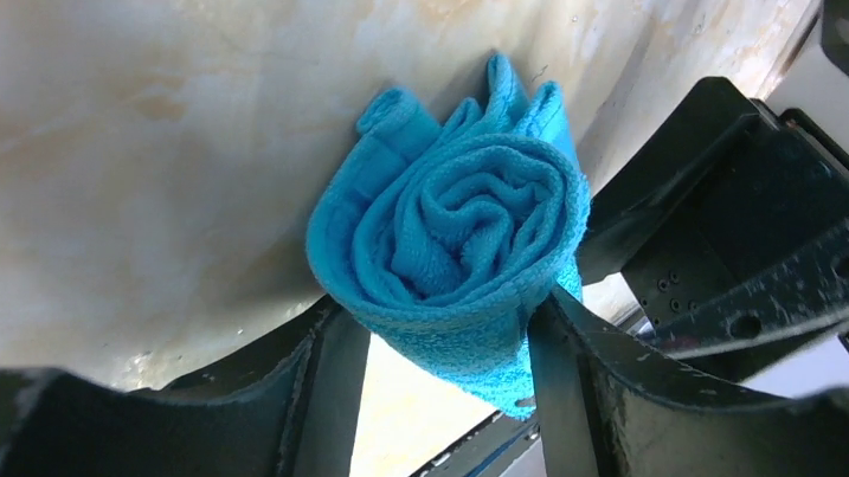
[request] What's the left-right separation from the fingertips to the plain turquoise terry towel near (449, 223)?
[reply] Approximately 0.1 cm to the right.
